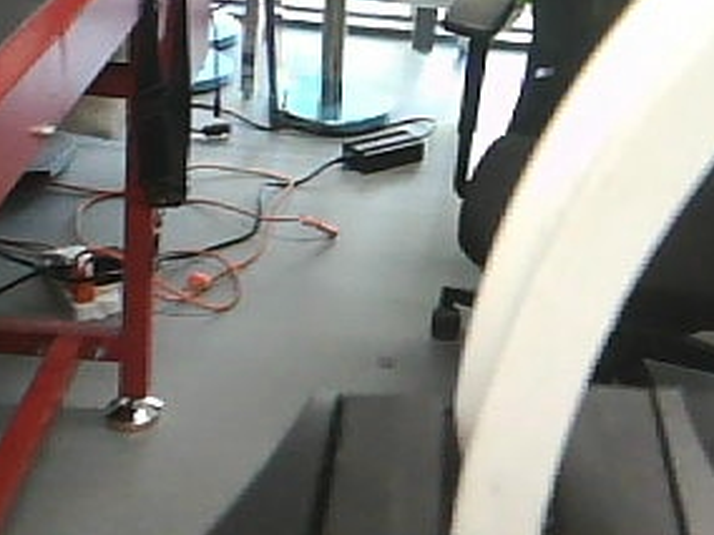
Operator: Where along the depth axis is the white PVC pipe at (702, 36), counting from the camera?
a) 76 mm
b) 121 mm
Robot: a
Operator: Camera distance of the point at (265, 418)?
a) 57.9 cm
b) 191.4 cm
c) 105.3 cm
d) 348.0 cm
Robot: b
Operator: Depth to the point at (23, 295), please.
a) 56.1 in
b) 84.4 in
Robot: b
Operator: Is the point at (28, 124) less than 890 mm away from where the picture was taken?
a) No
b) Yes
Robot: a
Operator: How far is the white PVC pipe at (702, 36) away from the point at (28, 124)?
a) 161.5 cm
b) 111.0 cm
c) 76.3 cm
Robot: b
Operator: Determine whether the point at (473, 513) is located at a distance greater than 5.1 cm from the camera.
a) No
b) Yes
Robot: b
